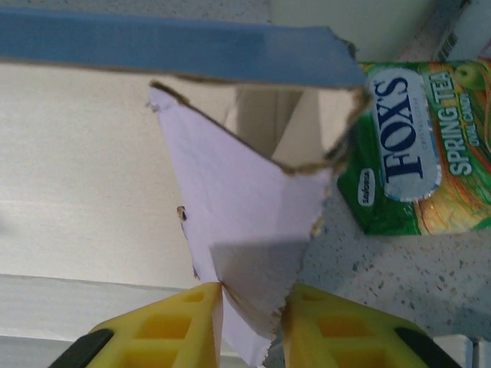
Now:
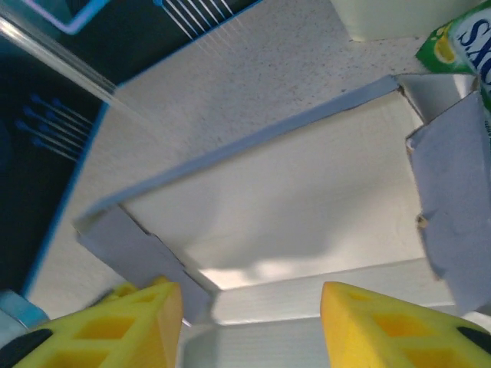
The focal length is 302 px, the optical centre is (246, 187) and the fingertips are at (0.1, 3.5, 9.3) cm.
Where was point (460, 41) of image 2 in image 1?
[375, 88]
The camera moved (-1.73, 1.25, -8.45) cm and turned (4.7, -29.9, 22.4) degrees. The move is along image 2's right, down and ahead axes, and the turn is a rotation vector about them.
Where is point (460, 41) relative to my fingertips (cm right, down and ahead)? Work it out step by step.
Same point in image 1: (375, 88)
Lens distortion: small
With the camera's turn undone = (375, 88) rotated by (-4.7, 29.9, -22.4) degrees = (550, -17)
Parallax in x = 550 - 460 = 90 px
Pixels from centre = 550 - 246 = 304 px
Depth = (focal length * move right - pixels from centre * move ahead) / parallax = (302 * (-1.73) - 304 * (-8.45)) / 90 = (-522.46 - (-2568.8)) / 90 = 2046.34 / 90 = 22.7 cm
Right of the camera: about 16.3 cm
Down from the camera: about -11.2 cm
From the fingertips = (right, down, depth) - fingertips = (16.3, -11.2, 22.7) - (0.1, 3.5, 9.3) = (16.2, -14.7, 13.4) cm
Is that point where the fingertips would close? no
